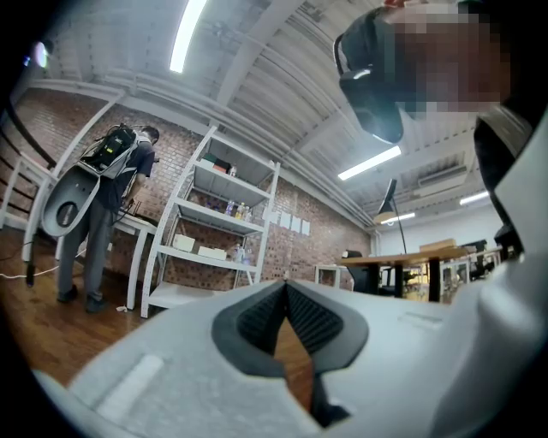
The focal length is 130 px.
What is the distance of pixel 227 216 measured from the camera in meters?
1.106

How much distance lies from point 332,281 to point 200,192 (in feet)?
9.612

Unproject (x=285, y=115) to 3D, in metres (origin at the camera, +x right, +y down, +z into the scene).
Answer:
(0.148, -1.633, 1.718)

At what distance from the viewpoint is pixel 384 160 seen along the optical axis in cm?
155.2

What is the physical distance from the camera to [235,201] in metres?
1.694

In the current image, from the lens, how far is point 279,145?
2.062 metres

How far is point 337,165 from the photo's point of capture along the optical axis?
2448 millimetres

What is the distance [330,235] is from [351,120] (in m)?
2.319

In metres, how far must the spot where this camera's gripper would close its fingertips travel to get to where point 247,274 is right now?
1.367

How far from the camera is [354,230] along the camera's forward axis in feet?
11.966

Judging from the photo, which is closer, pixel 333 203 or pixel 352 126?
pixel 352 126

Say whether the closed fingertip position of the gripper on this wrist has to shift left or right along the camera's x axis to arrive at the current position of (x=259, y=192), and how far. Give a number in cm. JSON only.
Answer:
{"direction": "left", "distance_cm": 18.9}

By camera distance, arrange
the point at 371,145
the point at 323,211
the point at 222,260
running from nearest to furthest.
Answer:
the point at 222,260 → the point at 371,145 → the point at 323,211

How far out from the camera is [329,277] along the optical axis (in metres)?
2.454

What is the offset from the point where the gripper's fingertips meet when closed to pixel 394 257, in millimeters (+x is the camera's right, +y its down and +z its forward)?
(454, 99, 280)

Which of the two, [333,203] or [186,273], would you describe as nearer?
[186,273]

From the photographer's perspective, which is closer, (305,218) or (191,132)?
(191,132)

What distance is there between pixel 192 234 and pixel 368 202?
429.7cm

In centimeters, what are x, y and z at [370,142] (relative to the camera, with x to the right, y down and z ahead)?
(164.5, -133.2, 177.4)

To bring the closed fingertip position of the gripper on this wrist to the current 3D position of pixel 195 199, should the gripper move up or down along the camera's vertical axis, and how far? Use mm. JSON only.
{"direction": "up", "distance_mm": 286}

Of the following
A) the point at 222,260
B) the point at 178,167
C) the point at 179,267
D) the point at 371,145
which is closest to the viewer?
the point at 222,260

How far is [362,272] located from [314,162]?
7.120 feet

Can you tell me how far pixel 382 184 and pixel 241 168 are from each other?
3203mm

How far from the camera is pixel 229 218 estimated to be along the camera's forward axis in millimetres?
1110

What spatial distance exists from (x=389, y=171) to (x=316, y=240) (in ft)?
7.251

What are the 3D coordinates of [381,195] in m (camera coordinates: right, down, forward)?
(2.880, -0.628, 2.944)

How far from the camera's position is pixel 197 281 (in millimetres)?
1268
